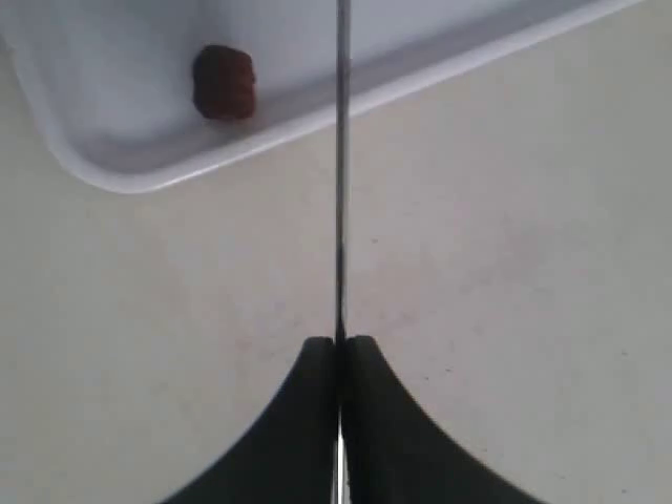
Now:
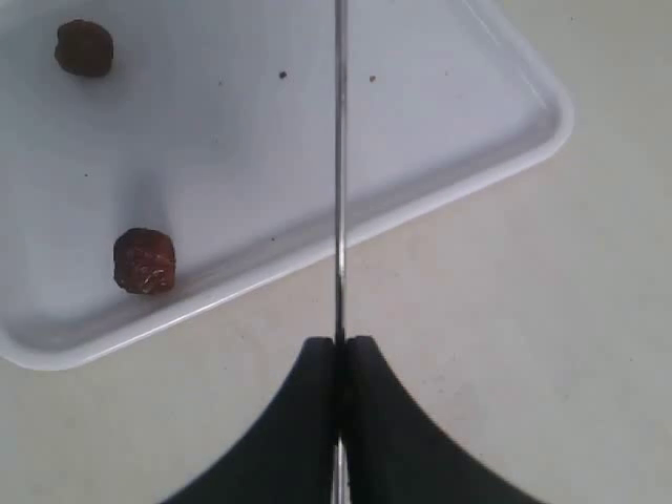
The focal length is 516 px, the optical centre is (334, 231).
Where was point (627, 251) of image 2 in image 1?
out of view
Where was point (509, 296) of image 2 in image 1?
[582, 141]
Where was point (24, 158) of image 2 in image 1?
out of view
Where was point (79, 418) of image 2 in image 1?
[164, 238]
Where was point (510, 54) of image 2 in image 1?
out of view
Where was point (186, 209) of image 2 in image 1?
[253, 25]
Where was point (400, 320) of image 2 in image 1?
[474, 161]
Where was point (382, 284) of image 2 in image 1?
[459, 122]
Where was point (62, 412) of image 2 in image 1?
[146, 232]
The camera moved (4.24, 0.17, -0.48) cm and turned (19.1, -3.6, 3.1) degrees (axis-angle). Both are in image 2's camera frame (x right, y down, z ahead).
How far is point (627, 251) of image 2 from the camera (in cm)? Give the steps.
Same point in image 1: out of view, so can't triangulate
Estimated depth: about 22.2 cm
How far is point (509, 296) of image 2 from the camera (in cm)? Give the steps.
Same point in image 1: (582, 141)
Lens distortion: small
Corrected for the turn = (582, 141) rotated by (-19.1, 3.6, -3.1) degrees = (621, 300)
Parallax in x = 621 - 509 = 112 px
Pixels from centre = 621 - 334 = 287 px
Depth = (focal length * move right - pixels from centre * move ahead) / parallax = (516 * 4.24 - 287 * (-0.48)) / 112 = (2187.84 - (-137.76)) / 112 = 2325.6 / 112 = 20.8 cm
